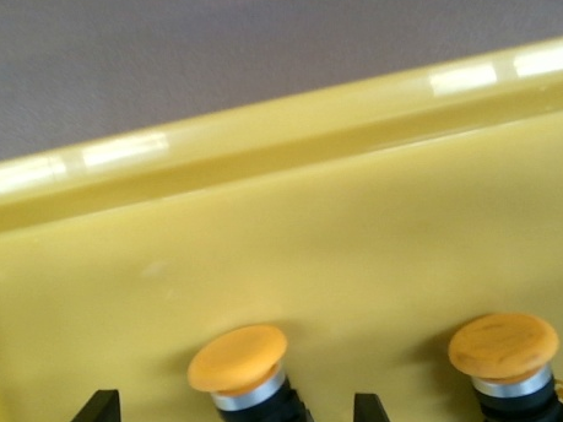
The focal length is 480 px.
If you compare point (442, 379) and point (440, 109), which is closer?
point (440, 109)

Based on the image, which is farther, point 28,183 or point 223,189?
point 223,189

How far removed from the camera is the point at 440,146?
0.190m

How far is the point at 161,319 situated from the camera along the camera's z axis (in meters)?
0.194

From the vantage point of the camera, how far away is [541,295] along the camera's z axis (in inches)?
7.80

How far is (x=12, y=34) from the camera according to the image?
0.598ft

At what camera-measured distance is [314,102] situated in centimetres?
15.9

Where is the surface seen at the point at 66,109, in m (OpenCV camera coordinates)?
(-0.084, -0.039, 0.185)

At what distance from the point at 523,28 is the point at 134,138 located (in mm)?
152

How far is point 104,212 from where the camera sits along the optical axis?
18.8cm

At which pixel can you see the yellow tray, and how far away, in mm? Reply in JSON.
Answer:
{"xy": [244, 238], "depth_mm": 192}

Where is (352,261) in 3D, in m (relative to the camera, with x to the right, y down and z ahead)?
(0.029, 0.021, 0.194)

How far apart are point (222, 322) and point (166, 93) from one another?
9.4 centimetres

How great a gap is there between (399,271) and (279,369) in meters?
0.063

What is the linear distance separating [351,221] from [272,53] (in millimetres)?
72

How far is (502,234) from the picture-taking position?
0.195 metres

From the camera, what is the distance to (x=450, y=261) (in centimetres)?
19.5
